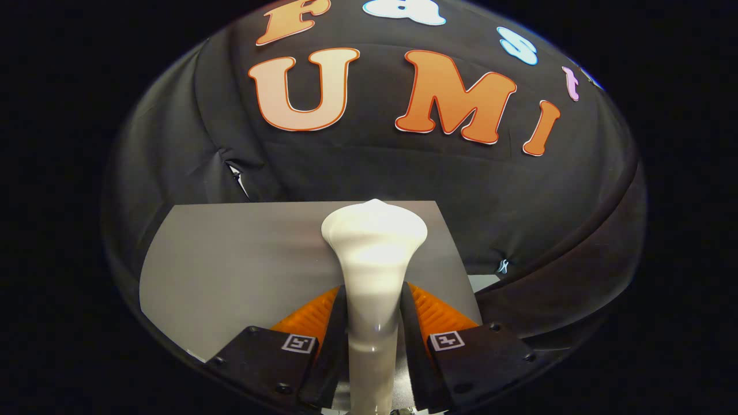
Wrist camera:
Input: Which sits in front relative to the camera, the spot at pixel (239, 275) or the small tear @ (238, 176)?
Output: the spot at pixel (239, 275)
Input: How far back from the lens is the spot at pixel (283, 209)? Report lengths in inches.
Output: 9.4 in
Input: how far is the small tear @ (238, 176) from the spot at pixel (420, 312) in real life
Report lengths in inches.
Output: 37.7 in
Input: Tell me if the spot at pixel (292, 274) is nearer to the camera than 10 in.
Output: yes
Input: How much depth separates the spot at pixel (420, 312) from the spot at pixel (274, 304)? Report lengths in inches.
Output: 1.8 in
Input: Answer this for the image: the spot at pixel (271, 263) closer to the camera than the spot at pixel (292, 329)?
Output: no
